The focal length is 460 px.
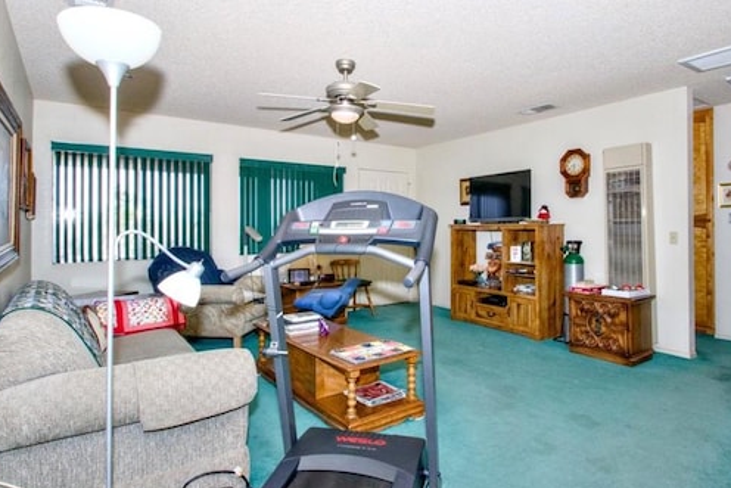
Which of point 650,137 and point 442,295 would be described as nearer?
point 650,137

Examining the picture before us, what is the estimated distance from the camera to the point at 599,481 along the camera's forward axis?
84.0 inches

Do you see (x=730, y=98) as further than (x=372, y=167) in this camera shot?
No

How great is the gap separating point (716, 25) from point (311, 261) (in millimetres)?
4709

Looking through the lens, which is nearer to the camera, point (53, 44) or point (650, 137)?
point (53, 44)

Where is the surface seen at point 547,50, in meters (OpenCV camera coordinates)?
(1.26, -1.33, 3.02)

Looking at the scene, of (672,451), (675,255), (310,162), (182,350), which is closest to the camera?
(672,451)

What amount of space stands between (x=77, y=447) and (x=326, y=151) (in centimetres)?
481

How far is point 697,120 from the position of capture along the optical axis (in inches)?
179

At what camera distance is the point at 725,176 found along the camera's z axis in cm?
444

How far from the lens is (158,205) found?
520 cm

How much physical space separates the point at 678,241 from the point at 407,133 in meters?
3.28

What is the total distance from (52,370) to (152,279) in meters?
3.06

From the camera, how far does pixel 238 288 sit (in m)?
4.49

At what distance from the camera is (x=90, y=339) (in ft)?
8.28

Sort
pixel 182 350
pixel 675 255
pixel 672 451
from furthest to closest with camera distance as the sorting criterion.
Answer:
pixel 675 255
pixel 182 350
pixel 672 451

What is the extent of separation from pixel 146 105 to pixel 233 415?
3.70 m

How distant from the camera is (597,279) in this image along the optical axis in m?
4.57

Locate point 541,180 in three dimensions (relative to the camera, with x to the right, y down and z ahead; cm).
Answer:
(202, -73, 509)

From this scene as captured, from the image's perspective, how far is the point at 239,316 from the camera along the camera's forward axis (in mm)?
4506

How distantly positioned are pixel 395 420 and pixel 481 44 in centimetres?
244

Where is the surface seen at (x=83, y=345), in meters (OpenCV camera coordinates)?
(-1.25, 0.45, 2.20)

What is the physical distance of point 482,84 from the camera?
3.79m
